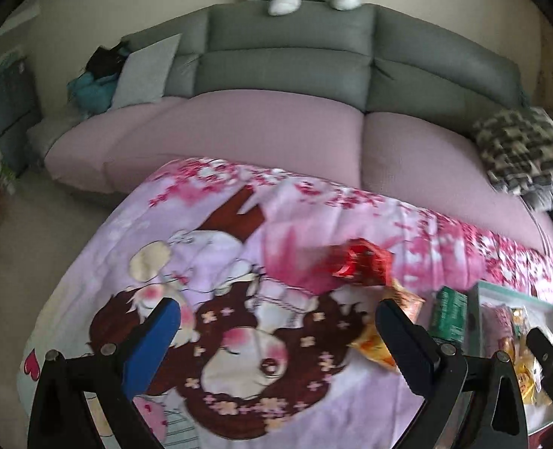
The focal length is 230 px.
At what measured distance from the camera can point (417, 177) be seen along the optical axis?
0.420 m

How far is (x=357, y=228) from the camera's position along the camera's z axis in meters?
0.317

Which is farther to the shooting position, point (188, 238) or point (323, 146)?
point (323, 146)

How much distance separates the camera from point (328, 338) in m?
0.218

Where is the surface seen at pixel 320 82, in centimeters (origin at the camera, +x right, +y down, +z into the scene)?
(17.1, -55.3, 76.7)

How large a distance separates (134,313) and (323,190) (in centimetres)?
32.9

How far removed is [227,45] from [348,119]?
70.3cm

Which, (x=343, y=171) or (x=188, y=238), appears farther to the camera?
(x=343, y=171)

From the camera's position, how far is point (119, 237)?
29.7cm

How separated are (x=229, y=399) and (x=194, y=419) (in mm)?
43

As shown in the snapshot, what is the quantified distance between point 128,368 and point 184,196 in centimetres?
33.7

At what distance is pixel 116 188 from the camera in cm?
64.3

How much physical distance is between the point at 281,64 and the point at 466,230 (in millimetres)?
865

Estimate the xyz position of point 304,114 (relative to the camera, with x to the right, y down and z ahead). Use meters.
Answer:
(0.085, -0.333, 0.639)

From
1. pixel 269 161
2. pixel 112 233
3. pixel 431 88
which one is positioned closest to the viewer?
pixel 112 233

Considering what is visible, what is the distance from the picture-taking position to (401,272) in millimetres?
267

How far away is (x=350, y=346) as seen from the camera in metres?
0.210

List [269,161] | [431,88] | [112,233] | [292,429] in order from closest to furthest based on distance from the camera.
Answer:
[292,429] → [112,233] → [269,161] → [431,88]

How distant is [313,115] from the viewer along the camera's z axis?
0.638 m

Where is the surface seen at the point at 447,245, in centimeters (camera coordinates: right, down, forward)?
(27.0, 3.0, 29.1)

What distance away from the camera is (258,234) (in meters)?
0.301
